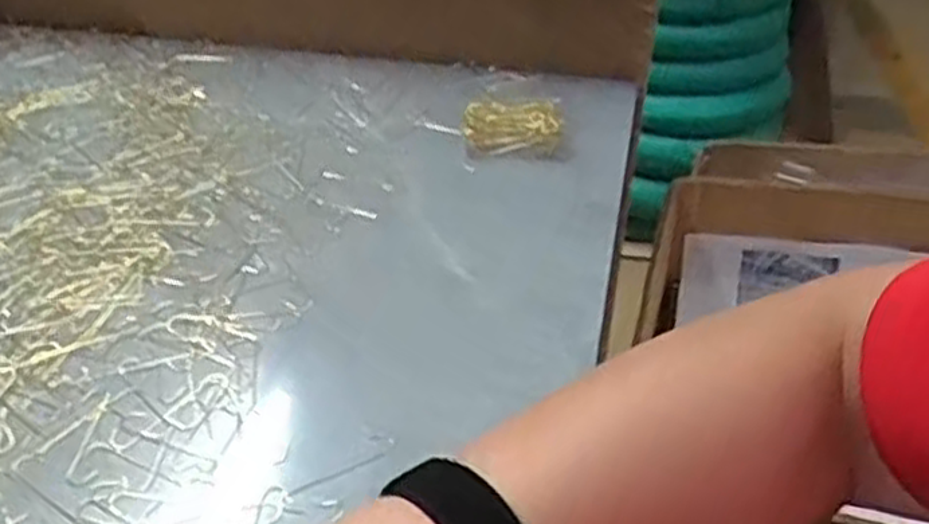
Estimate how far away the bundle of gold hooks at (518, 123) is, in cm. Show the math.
Edge pixels: (461, 126), (563, 127)
Real size: about 7.5 cm
Apparent size = sqrt((563 - 461)^2 + (127 - 126)^2) = 102 px
Focal length: about 940 px
Depth = focal length * real size / apparent size = 940 * 7.5 / 102 = 69.1 cm
